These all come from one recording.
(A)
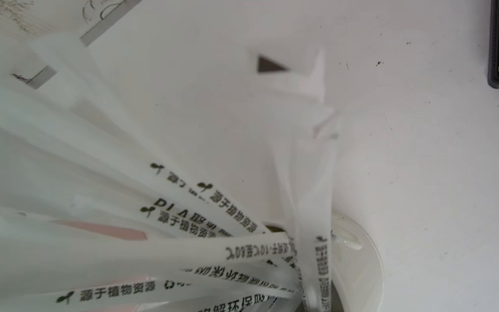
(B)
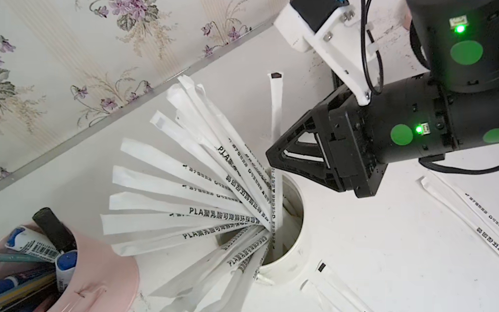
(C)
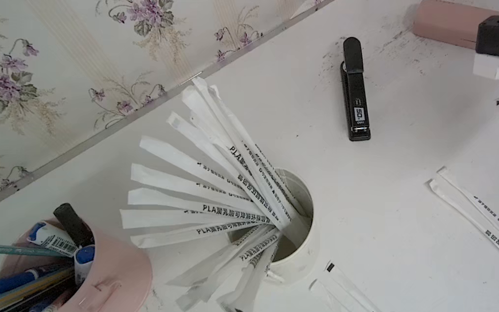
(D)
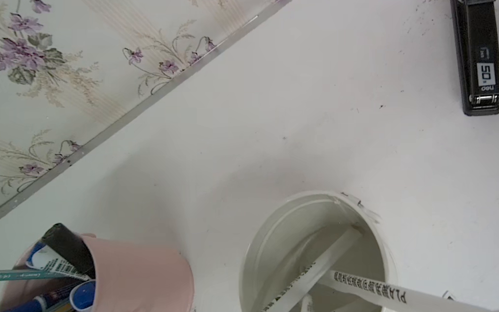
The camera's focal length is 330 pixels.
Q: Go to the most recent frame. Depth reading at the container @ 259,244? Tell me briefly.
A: That's 8.9 inches.
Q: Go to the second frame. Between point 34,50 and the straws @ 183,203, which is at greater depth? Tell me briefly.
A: Probably point 34,50.
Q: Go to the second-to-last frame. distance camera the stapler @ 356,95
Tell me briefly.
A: About 18.1 inches from the camera.
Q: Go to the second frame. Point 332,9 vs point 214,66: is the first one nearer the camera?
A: Yes.
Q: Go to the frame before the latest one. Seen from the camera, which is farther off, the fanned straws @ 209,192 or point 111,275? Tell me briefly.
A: I think point 111,275.
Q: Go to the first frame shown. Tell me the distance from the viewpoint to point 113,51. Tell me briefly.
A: Depth: 15.0 inches.
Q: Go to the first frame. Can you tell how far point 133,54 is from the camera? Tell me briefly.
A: The depth is 14.5 inches.
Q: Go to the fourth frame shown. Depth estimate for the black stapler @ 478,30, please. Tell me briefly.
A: I'd say 10.1 inches.
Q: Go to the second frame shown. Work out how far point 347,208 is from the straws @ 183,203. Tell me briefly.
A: Just about 8.5 inches.
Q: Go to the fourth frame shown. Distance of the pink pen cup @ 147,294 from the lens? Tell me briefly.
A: That's 11.8 inches.
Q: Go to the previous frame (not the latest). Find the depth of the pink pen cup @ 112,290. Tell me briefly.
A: The pink pen cup @ 112,290 sits about 15.1 inches away.
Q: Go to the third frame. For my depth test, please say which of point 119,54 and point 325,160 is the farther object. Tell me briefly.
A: Point 119,54.
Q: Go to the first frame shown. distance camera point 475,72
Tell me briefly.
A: It's 8.2 inches away.
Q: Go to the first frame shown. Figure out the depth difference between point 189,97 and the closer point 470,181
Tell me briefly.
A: Estimated 4.9 inches.
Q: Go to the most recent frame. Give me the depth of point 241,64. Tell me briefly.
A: Close to 16.9 inches.
